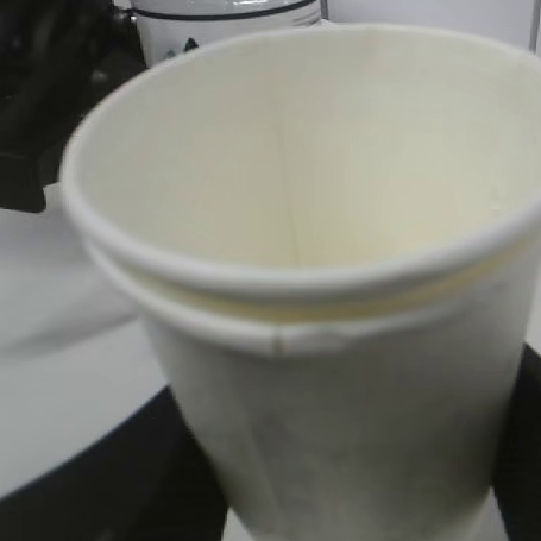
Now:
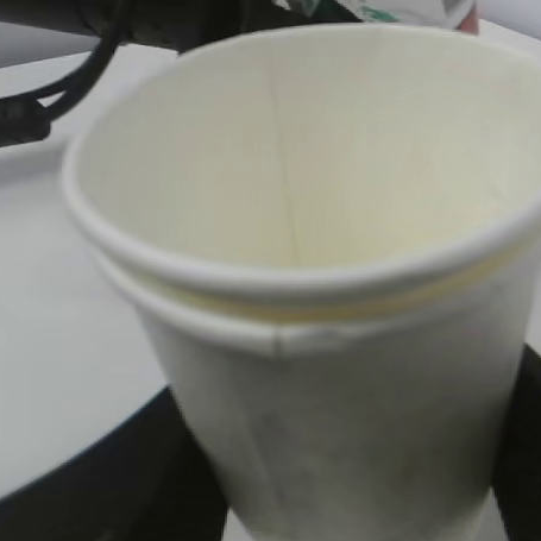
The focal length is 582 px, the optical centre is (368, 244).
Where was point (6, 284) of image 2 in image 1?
out of view
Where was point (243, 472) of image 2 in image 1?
on the gripper
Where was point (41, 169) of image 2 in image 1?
out of view
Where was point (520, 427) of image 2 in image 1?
on the gripper
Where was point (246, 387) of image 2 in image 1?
on the gripper
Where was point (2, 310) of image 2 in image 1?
out of view
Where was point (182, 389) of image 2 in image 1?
on the gripper
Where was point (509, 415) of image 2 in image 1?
on the gripper
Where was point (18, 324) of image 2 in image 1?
out of view
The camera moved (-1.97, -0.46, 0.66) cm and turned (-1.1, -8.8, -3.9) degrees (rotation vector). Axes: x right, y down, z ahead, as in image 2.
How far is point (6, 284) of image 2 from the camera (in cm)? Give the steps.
In image 1: out of view, so can't triangulate
Estimated depth ≈ 30.3 cm
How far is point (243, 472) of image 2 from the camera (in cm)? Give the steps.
In image 1: it moves with the camera, so can't triangulate
Estimated depth ≈ 8.2 cm
